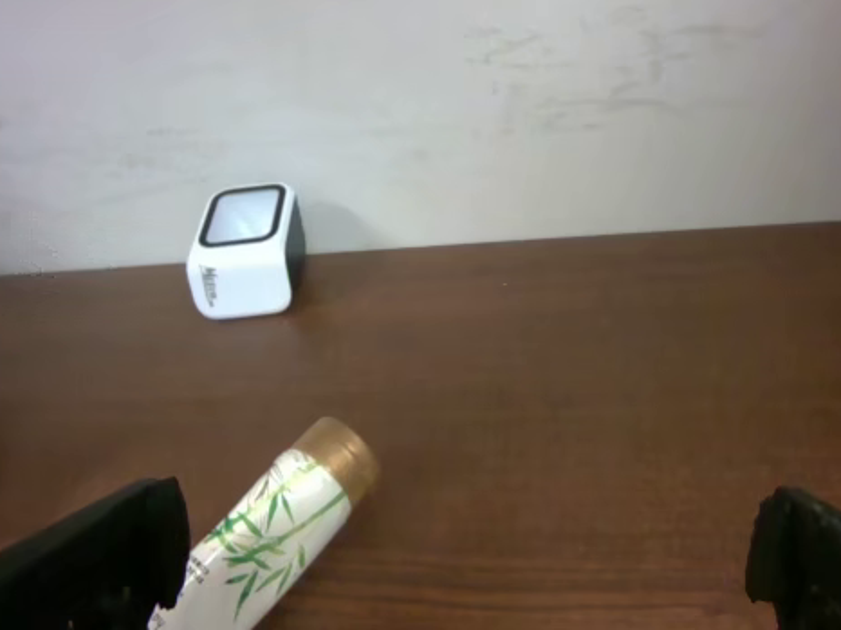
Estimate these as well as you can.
Prompt: how far is the tube @ <275, 520> in front of gripper along the direction its pointing
(in cm) Reply in plain English.
Response: Estimated 13.3 cm.

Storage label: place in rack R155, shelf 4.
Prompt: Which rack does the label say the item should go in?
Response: The label says it should go in rack R155.

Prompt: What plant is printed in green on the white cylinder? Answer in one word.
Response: Bamboo

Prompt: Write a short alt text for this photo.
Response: Two white objects on a brown wooden surface

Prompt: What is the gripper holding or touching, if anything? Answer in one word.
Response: Nothing

Prompt: how do i move the hand so it points straight at the tube @ <275, 520>, left/right and up/down
(in cm) Reply in plain English.
Response: Go 8.6 cm to the left and 13.4 cm down.

